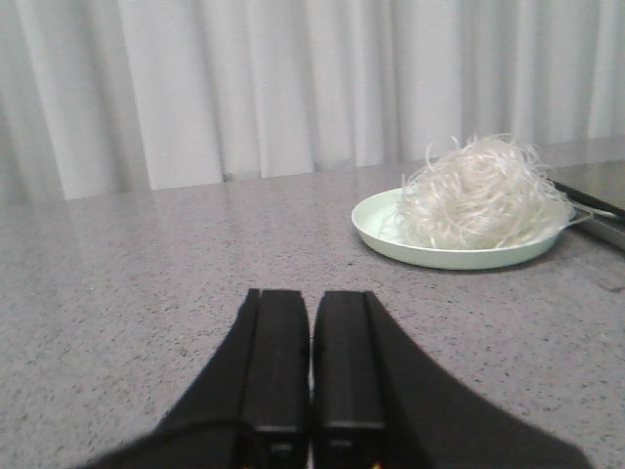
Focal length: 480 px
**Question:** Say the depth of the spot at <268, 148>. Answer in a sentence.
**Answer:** The range from the camera to the spot at <268, 148> is 699 millimetres.

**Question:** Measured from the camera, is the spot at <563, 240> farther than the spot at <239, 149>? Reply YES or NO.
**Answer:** NO

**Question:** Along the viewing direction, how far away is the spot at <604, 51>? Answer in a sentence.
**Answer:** The spot at <604, 51> has a depth from the camera of 737 millimetres.

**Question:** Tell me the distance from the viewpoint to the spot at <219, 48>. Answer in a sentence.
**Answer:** Seen from the camera, the spot at <219, 48> lies at a depth of 666 millimetres.

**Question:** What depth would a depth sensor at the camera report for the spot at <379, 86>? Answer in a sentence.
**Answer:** From where the picture was taken, the spot at <379, 86> is about 711 millimetres away.

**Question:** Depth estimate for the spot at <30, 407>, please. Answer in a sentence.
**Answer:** From where the picture was taken, the spot at <30, 407> is about 258 millimetres away.

